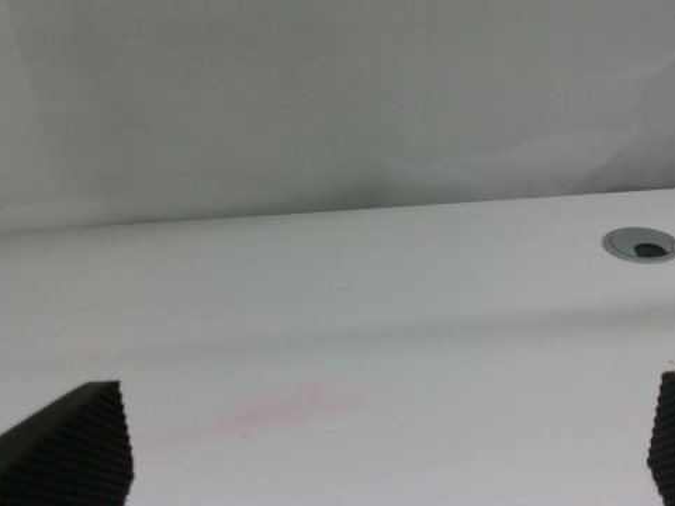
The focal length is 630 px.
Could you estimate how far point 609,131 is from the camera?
590 millimetres

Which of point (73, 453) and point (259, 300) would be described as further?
point (259, 300)

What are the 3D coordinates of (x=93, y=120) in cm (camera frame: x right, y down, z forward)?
(-21.2, -11.6, 56.5)

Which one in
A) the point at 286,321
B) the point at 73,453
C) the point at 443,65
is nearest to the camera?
the point at 73,453

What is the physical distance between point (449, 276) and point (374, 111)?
0.588 ft

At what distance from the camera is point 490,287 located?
17.94 inches

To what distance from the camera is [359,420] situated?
35.3 cm

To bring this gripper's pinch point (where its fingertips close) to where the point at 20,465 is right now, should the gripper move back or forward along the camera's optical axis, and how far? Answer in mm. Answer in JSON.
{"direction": "back", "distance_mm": 29}

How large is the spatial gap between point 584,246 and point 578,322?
0.106m

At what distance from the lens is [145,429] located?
1.189 ft

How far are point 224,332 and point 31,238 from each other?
26.6 cm

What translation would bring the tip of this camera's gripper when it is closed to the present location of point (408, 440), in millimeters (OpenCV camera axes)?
(26, 67, 219)

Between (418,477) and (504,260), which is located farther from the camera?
(504,260)

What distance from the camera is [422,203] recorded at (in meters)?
0.615

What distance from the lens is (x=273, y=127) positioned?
22.59 inches

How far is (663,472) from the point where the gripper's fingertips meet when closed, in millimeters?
48

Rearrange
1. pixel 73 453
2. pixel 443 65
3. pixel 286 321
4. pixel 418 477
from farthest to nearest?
pixel 443 65, pixel 286 321, pixel 418 477, pixel 73 453

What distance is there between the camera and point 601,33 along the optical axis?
54.7 cm

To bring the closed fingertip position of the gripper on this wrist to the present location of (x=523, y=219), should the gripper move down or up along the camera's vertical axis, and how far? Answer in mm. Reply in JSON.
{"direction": "up", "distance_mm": 61}

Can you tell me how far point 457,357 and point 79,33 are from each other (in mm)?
399

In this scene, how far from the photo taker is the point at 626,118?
23.06 inches

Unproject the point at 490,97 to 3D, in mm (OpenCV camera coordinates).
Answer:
(137, -139, 567)

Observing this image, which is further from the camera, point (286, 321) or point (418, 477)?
point (286, 321)

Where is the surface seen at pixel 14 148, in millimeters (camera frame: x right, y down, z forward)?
(-285, -93, 576)

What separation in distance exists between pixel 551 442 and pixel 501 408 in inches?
1.33

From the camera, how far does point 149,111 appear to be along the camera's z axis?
0.563 m

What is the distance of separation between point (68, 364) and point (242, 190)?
23.8 centimetres
